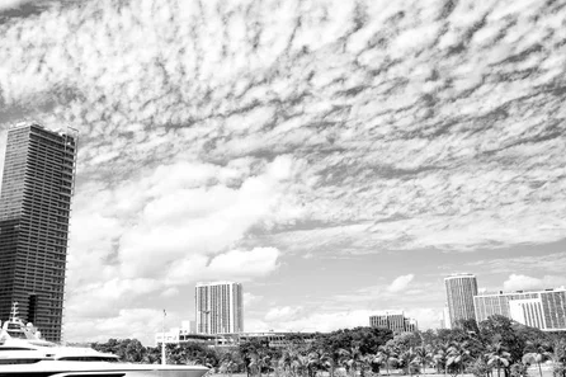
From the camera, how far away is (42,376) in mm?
69462

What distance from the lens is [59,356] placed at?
230 ft

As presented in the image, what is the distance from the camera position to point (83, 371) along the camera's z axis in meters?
68.1

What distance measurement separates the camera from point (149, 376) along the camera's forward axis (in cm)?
6898

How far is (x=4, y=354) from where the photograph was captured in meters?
72.9

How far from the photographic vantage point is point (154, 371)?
69.4m
